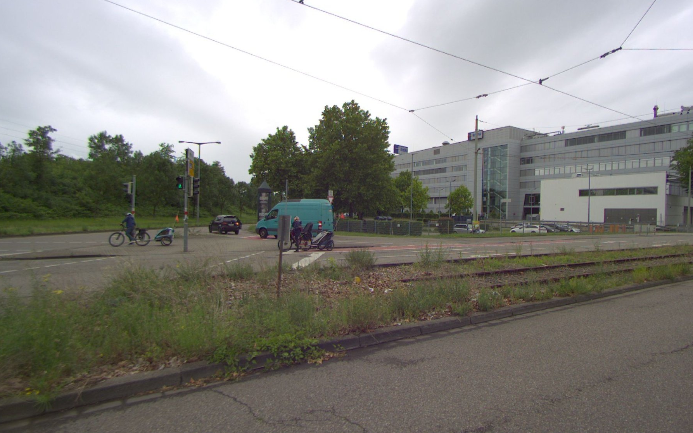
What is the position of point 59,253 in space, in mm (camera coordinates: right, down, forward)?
(-10250, 1259, 13635)

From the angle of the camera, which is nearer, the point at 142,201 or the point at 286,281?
the point at 286,281

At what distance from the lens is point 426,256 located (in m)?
11.6

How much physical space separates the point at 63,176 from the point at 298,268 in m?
60.3

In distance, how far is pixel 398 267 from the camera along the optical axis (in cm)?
1106

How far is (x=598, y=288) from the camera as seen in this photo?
7997 mm

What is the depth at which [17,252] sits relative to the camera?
43.5 ft

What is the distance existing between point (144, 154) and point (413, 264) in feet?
234

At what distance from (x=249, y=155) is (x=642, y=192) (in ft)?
238

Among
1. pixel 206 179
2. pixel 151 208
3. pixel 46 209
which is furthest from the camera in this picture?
pixel 206 179

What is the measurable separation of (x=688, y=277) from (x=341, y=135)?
46.7 meters

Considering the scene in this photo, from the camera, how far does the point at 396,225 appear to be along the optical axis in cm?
3631

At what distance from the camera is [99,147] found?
60776mm

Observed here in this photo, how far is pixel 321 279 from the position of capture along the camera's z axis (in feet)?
28.3

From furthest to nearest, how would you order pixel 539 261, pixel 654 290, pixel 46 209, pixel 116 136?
pixel 116 136 > pixel 46 209 > pixel 539 261 > pixel 654 290

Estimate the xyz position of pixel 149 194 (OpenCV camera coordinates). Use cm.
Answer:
(-3880, -412, 7521)

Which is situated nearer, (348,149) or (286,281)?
(286,281)

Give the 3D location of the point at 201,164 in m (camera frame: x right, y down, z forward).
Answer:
(-28.84, -9.93, 75.67)

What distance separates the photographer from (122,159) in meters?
61.8

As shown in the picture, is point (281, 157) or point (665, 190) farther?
point (665, 190)

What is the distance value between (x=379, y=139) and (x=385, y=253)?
106ft

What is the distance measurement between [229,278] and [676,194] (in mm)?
94105

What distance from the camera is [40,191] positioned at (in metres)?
46.6
